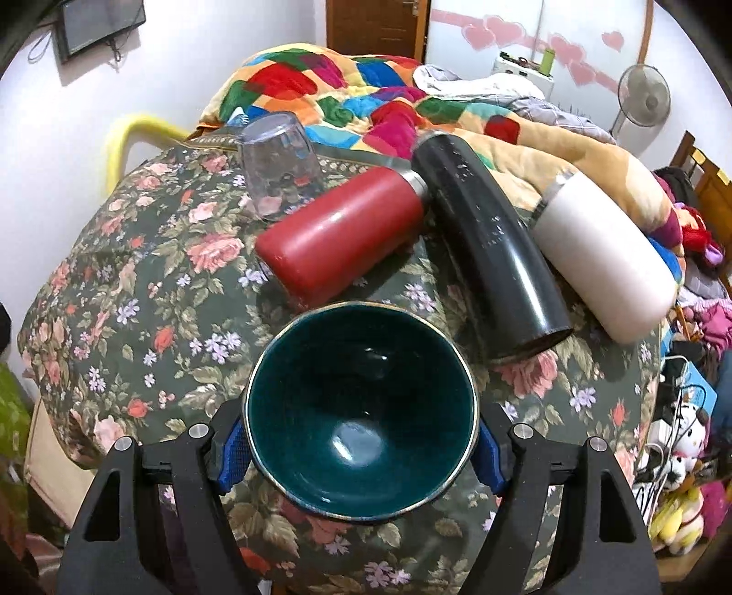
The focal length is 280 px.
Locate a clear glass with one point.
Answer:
(282, 167)

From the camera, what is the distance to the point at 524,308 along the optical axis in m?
0.131

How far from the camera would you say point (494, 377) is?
168mm

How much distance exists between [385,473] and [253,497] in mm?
96

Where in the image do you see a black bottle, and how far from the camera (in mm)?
(492,256), 150 mm

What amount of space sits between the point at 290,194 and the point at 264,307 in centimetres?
10.8

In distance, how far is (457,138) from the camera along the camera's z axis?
0.675 ft

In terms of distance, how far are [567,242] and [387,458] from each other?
195mm

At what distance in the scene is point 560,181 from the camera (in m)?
0.165

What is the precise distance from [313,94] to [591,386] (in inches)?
28.53

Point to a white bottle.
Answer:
(604, 261)

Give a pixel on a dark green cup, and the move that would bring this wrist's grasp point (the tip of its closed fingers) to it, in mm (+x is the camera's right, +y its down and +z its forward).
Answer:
(362, 412), offset (1, 13, -8)

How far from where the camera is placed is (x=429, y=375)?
0.333 feet

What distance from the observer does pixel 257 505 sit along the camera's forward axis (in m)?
0.130

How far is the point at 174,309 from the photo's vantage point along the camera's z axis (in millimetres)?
201

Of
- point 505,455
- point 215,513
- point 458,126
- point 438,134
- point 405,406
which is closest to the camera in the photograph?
point 215,513

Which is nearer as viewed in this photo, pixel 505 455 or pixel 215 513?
pixel 215 513

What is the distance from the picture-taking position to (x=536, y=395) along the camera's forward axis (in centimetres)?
16.0

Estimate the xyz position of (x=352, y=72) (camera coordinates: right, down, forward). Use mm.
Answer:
(-12, -677, 630)

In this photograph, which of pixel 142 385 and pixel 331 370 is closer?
pixel 331 370

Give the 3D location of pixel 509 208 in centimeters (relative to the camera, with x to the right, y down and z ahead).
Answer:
(10.4, -6.4, 16.5)

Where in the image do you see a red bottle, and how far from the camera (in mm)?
(341, 236), 162 mm
